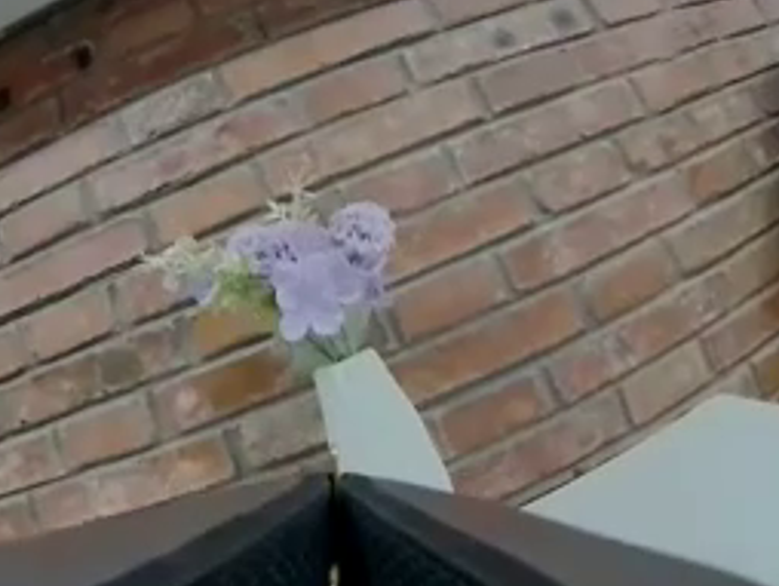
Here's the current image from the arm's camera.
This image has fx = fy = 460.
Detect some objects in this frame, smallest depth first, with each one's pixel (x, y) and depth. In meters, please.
1. purple flower bouquet: [317, 283]; 0.274 m
2. white vase: [372, 427]; 0.297 m

